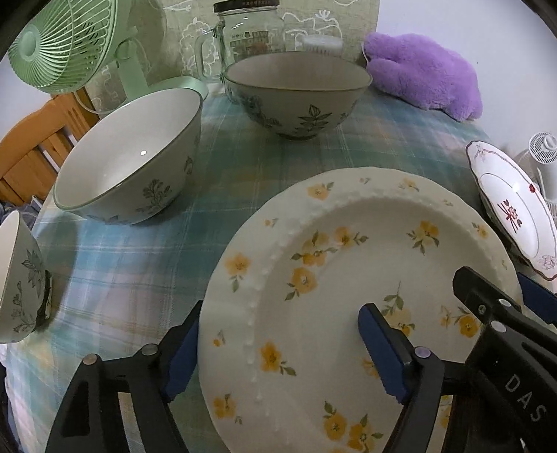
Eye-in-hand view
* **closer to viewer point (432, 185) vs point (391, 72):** Point (432, 185)
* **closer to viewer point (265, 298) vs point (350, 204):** Point (265, 298)
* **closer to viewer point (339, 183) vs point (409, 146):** Point (339, 183)
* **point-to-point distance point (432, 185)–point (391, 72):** 0.220 metres
